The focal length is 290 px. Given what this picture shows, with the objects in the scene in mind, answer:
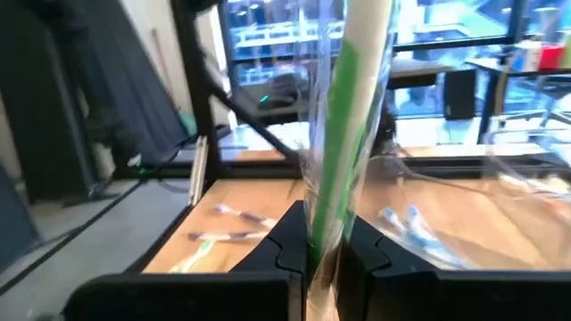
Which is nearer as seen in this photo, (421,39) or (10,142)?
(10,142)

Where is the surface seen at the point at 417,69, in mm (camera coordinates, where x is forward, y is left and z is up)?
(1051, -463, 335)

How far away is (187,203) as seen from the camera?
594 mm

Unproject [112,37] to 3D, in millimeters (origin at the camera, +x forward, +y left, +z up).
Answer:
(2404, 1501, 1041)

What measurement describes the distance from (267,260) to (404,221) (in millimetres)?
434

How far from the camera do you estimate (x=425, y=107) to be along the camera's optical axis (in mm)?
3386

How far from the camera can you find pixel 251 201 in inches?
22.90

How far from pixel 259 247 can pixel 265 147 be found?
773 millimetres

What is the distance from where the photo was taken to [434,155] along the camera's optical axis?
670mm

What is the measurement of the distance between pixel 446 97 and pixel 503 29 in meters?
0.87

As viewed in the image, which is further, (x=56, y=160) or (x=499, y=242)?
(x=56, y=160)

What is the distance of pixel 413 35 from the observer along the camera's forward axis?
3205mm

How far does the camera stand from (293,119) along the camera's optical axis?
0.99 m

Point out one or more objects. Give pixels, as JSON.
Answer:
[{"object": "green-and-white toothbrush", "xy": [350, 126]}]

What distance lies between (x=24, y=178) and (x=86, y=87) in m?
2.45

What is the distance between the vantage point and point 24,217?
5.965ft

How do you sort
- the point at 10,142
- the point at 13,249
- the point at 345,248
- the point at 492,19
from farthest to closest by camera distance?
the point at 492,19, the point at 10,142, the point at 13,249, the point at 345,248

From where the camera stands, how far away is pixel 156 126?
288.1 centimetres
